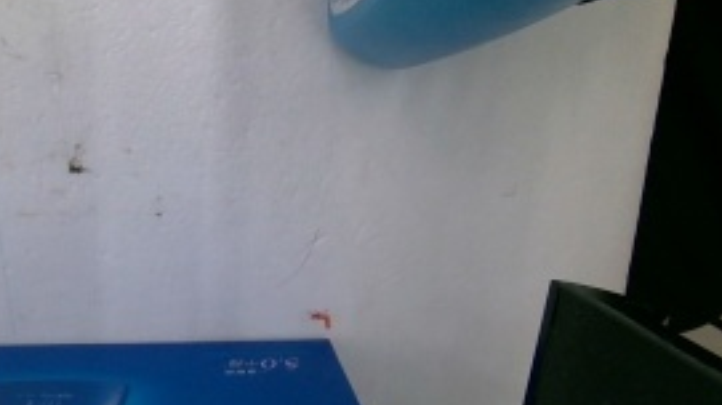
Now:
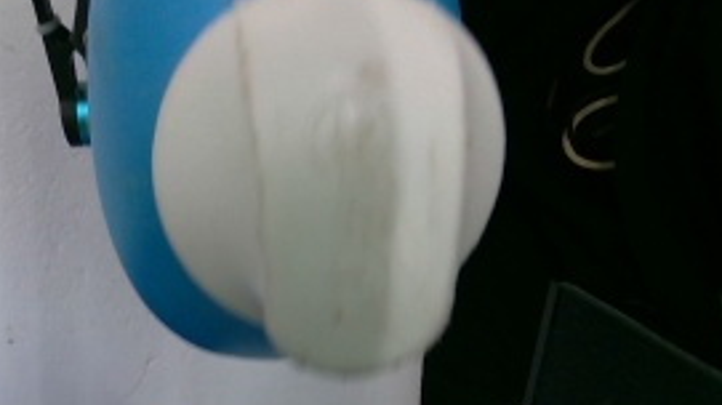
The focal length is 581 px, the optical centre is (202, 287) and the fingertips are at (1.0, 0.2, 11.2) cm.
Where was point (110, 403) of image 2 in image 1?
[268, 289]
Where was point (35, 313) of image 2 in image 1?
[190, 180]
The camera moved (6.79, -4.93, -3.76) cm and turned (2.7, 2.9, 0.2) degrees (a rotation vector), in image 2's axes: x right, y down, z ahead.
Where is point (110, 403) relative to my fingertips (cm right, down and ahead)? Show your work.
Same point in image 1: (268, 289)
Lens distortion: small
With the camera's turn undone = (268, 289) rotated by (-2.7, -2.9, -0.2) degrees = (238, 316)
Disparity in x = 238 − 110 = 128 px
Pixels from centre = 238 − 202 = 36 px
Depth = (focal length × move right − pixels from centre × move ahead) / disparity = (581 × 6.79 − 36 × (-3.76)) / 128 = (3944.99 − (-135.36)) / 128 = 4080.35 / 128 = 31.9 cm
Right of the camera = (x − centre x) × depth / focal length = (110 − 202) × 31.9 / 581 = -5.1 cm
Down from the camera = (y − centre y) × depth / focal length = (403 − 287) × 31.9 / 581 = 6.4 cm
Offset = (right, down, depth) − fingertips = (-5.1, 6.4, 31.9) − (1.0, 0.2, 11.2) = (-6.1, 6.2, 20.7) cm
Would the fingertips close on that exact spot? no
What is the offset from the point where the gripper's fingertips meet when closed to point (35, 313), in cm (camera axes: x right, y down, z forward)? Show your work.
Same point in image 1: (190, 180)
Lens distortion: small
With the camera's turn undone = (190, 180) rotated by (-2.7, -2.9, -0.2) degrees = (160, 208)
Disparity in x = 160 − 35 = 125 px
Pixels from centre = 160 − 202 = -42 px
Depth = (focal length × move right − pixels from centre × move ahead) / disparity = (581 × 6.79 − (-42) × (-3.76)) / 125 = (3944.99 − 157.92) / 125 = 3787.07 / 125 = 30.3 cm
Right of the camera = (x − centre x) × depth / focal length = (35 − 202) × 30.3 / 581 = -8.7 cm
Down from the camera = (y − centre y) × depth / focal length = (313 − 287) × 30.3 / 581 = 1.4 cm
Offset = (right, down, depth) − fingertips = (-8.7, 1.4, 30.3) − (1.0, 0.2, 11.2) = (-9.7, 1.2, 19.1) cm
Would the fingertips close on that exact spot? no
